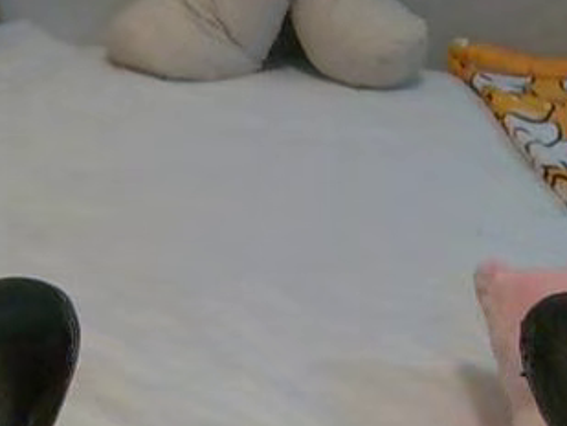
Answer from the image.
Pixel (417, 311) sits 55.1 centimetres from the camera.
Pixel (500, 182) sits 79.5 centimetres from the camera.
Pixel (6, 414) sits 7.8 centimetres from the camera.
Pixel (347, 50) sits 103.0 centimetres from the camera.
Pixel (255, 417) sits 42.8 centimetres from the camera.
